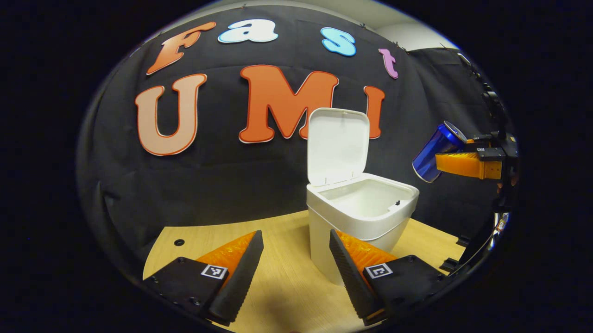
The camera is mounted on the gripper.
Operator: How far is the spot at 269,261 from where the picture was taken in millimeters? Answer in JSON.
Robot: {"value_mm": 389}
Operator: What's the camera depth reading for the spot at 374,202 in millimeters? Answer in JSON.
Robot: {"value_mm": 370}
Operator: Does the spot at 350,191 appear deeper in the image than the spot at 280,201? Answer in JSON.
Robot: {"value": false}
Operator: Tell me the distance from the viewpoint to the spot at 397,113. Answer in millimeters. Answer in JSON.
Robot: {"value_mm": 639}
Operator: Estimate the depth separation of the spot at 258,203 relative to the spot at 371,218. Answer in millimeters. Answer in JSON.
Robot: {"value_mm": 381}
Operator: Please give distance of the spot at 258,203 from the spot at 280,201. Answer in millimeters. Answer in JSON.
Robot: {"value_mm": 93}
